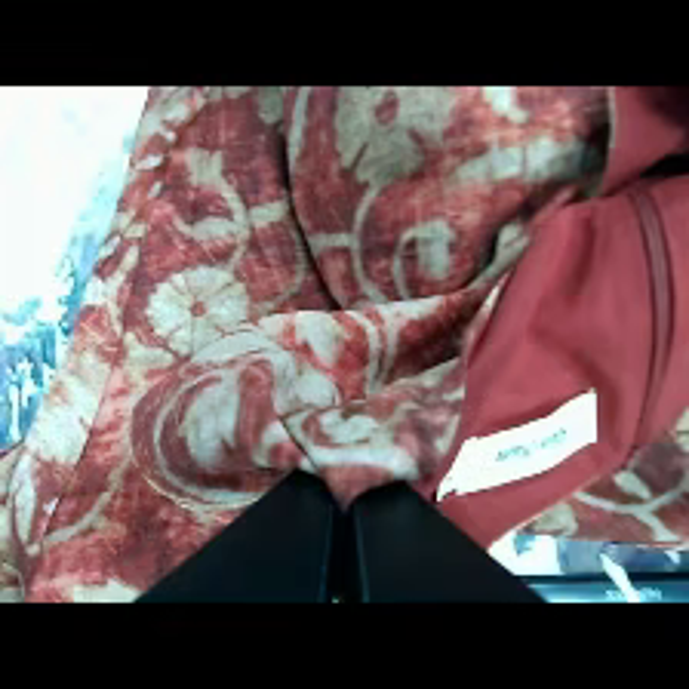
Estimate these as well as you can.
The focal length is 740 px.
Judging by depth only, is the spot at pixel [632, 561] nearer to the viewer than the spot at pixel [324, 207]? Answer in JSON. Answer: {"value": false}
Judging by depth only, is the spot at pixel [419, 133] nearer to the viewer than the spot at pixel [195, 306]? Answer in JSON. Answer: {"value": true}
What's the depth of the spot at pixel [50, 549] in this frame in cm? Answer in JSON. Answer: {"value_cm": 29.6}
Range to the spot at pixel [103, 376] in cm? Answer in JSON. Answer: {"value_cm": 30.8}
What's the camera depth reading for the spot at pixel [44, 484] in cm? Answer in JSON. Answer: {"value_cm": 30.6}
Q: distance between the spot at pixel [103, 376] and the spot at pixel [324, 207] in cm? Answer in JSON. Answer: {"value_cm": 11.7}
